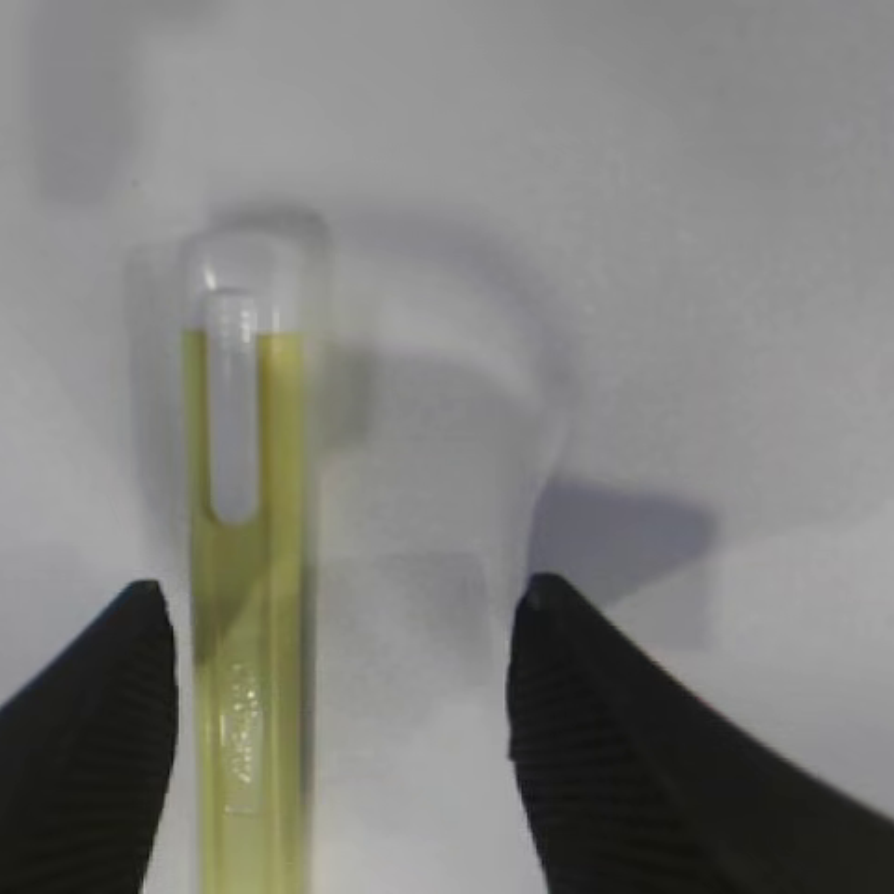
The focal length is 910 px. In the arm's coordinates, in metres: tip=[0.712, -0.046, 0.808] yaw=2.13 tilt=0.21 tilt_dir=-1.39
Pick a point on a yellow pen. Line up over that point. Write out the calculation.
Yellow pen: pixel (244, 615)
Where the gripper would land: (348, 564)
Offset right in the picture ~ -0.014 m
Offset up in the picture ~ -0.008 m
Picture right, in the arm's axes = (cos(yaw), sin(yaw)) = (cos(2.13), sin(2.13)) = (-0.531, 0.848)
Picture up, in the arm's axes = (-sin(yaw), cos(yaw)) = (-0.848, -0.531)
Move = offset right * picture right + offset up * picture up = -0.014 * (-0.531, 0.848) + (-0.008) * (-0.848, -0.531) = (0.014, -0.008) m
Target = tip + move = (0.712, -0.046) + (0.014, -0.008) = (0.726, -0.054) m
Length of the move = sqrt(0.014**2 + (-0.008)**2) = 0.016 m
Lined up already (within 0.02 m)? 0.016 < 0.02, so yes
